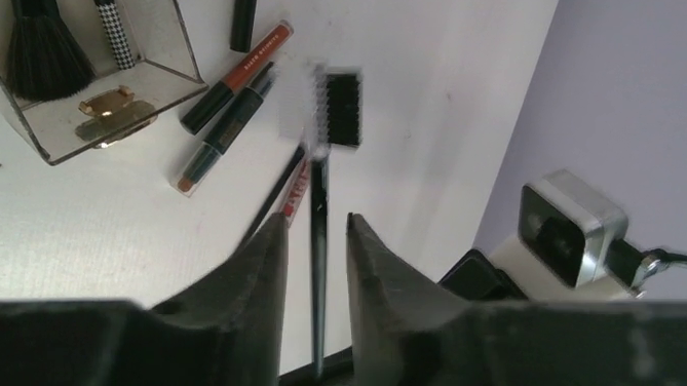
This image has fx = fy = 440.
[request] Suppose I mirror this picture across its vertical axis. Would the fluffy black brush located at (37,33) then appear on the right or left?
(A) left (B) right
[reply] (B)
[request] Would the fluffy black brush located at (37,33) need a longer hook than the reddish capped pencil located at (237,76) to pull it in to the camera?
(A) yes (B) no
[reply] (B)
[request] Cutting a taut straight cable from the camera to each object, which object, the darker capped pencil located at (225,130) or the fluffy black brush located at (37,33), gets the longer cable?
(A) the darker capped pencil (B) the fluffy black brush
[reply] (A)
[request] With the origin at the fluffy black brush located at (37,33) and x increasing to the left in the image, is the darker capped pencil located at (225,130)'s x coordinate negative or positive?
(A) positive (B) negative
[reply] (B)
